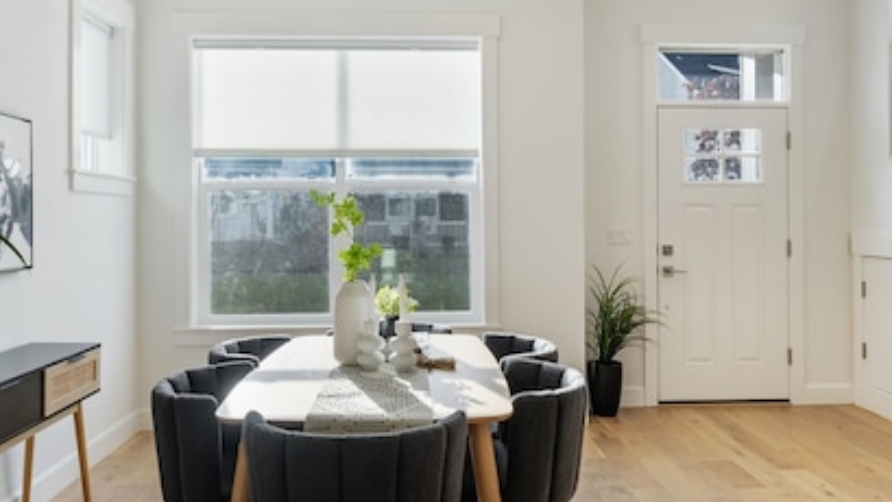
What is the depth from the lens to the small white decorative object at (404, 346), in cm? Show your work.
Opposite edges: (406, 321), (401, 373)
Actual size across the view ≈ 18.3 cm
Size in the image = sqrt((406 - 401)^2 + (373 - 321)^2) = 52 px
Focal length ≈ 750 px
Depth = focal length * actual size / size in the image = 750 * 18.3 / 52 = 263.9 cm
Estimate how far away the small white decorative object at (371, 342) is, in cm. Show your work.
Opposite edges: (370, 320), (370, 371)
Actual size across the view ≈ 17.5 cm
Size in the image = 371 - 320 = 51 px
Depth = focal length * actual size / size in the image = 750 * 17.5 / 51 = 257.4 cm
